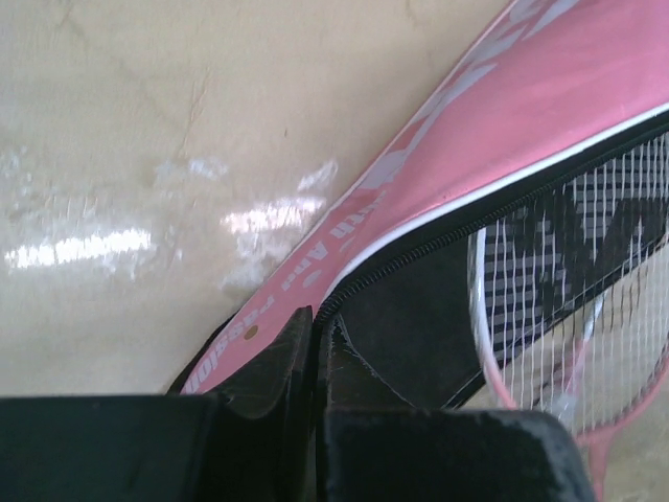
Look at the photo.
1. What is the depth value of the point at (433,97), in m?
That's 0.300 metres.
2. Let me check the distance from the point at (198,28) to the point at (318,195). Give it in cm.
Roughly 13.4 centimetres.
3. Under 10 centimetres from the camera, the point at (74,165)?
Nope
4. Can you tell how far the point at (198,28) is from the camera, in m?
Roughly 0.265 metres.
